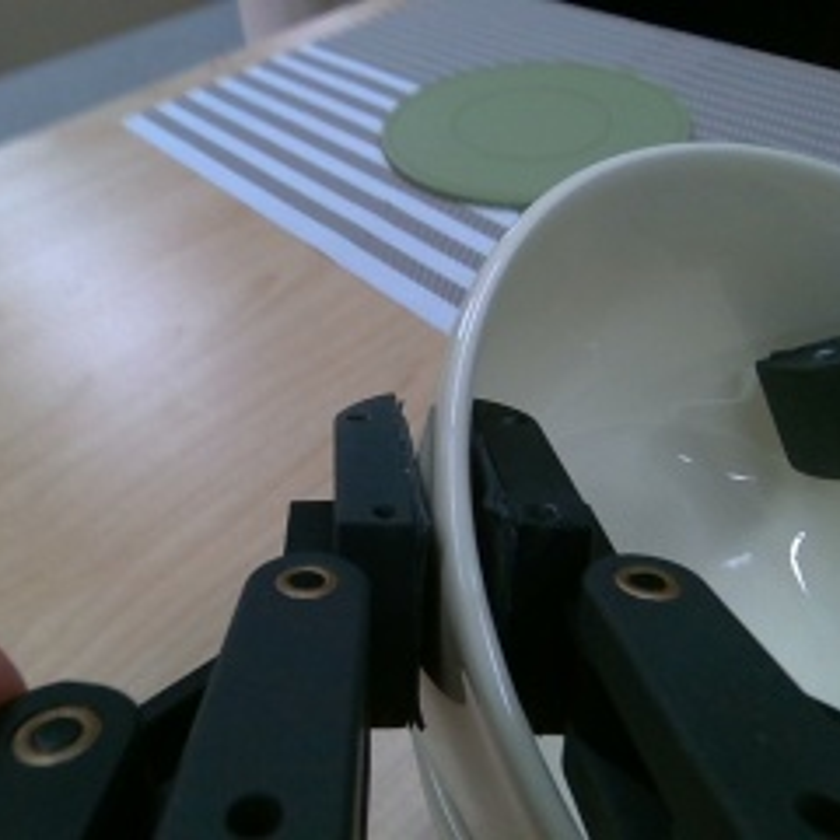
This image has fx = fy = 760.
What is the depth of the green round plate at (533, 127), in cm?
39.1
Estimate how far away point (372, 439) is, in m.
0.094
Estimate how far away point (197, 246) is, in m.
0.366
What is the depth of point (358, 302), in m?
0.323
